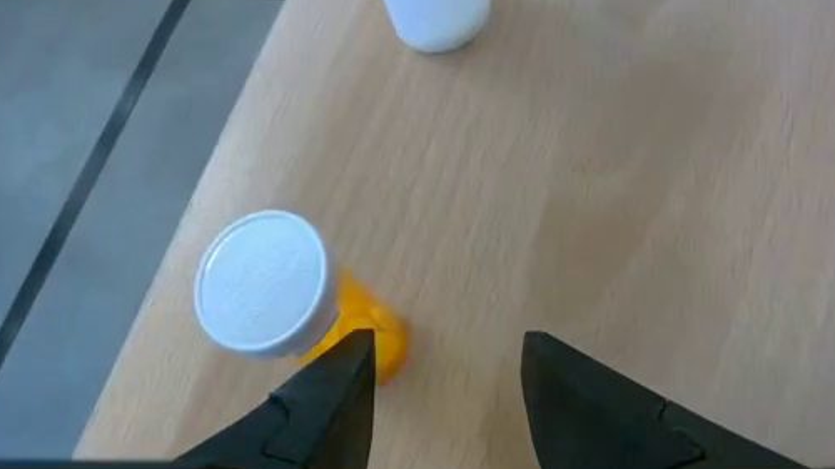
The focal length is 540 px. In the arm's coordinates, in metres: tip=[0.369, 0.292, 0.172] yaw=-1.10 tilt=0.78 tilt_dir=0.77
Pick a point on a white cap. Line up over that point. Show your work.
White cap: at (273, 292)
Where the gripper would land: (484, 382)
Error right in the picture ≈ -0.026 m
Error up in the picture ≈ 0.006 m
Picture right, in the arm's axes = (cos(yaw), sin(yaw)) = (cos(-1.10), sin(-1.10)) = (0.454, -0.891)
Picture up, in the arm's axes = (-sin(yaw), cos(yaw)) = (0.891, 0.454)
Move = error right * picture right + error up * picture up = -0.026 * (0.454, -0.891) + 0.006 * (0.891, 0.454) = (-0.006, 0.026) m
Target = tip + move = (0.369, 0.292) + (-0.006, 0.026) = (0.363, 0.318) m
Distance to move = sqrt((-0.006)^2 + 0.026^2) = 0.027 m
Already lined up (within 0.02 m)? 0.027 >= 0.02, so no
